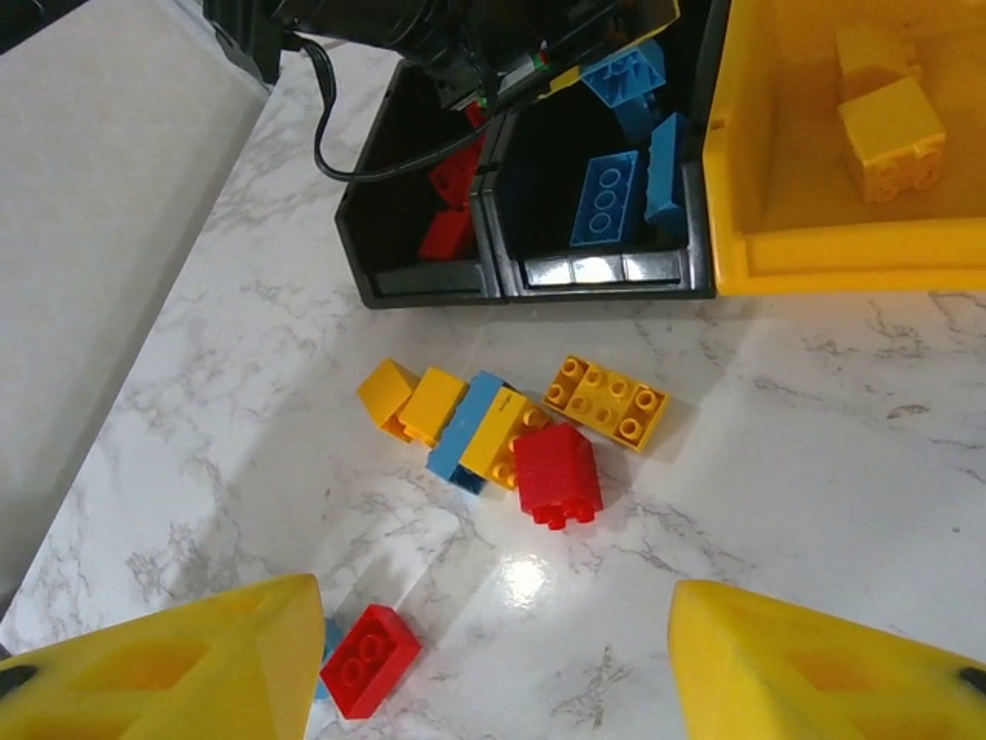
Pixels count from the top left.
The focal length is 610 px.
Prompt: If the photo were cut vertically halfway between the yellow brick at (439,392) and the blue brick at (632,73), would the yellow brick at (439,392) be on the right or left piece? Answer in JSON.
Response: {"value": "left"}

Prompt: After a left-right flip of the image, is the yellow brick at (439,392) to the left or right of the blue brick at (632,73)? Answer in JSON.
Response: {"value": "right"}

